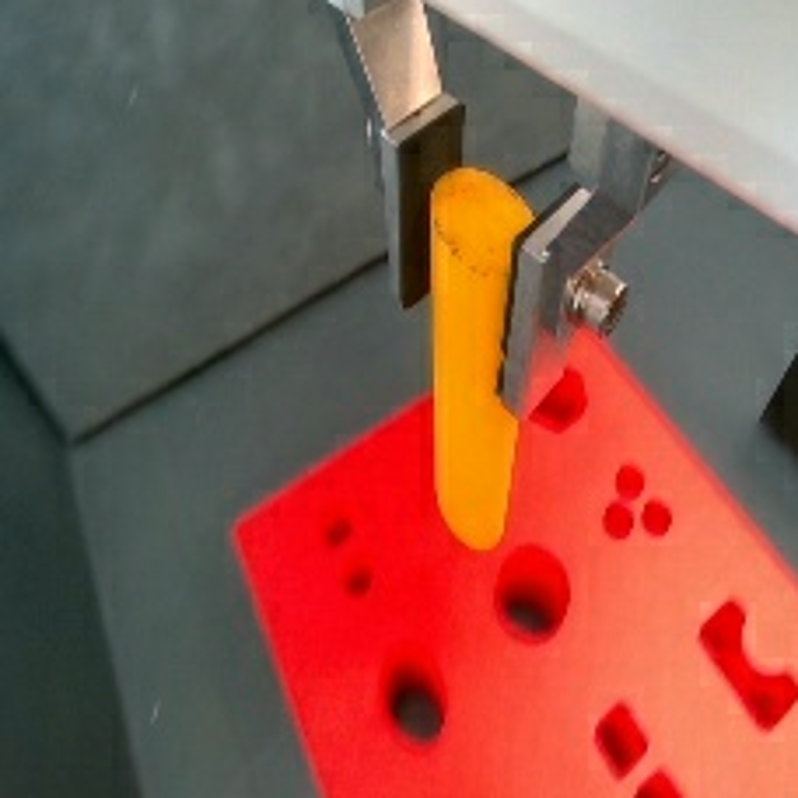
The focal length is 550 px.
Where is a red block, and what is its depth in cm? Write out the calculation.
Position in the image: (635, 687)
Edges: (309, 751), (784, 563)
Size in pixels = √((784 − 309)² + (751 − 563)²) = 511 px
True size ≈ 23.9 cm
Distance = focal length × true size ÷ size in pixels = 550 × 23.9 ÷ 511 = 25.7 cm
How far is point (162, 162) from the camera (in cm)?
37.3
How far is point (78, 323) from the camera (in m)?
0.366
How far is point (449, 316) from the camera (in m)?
0.138
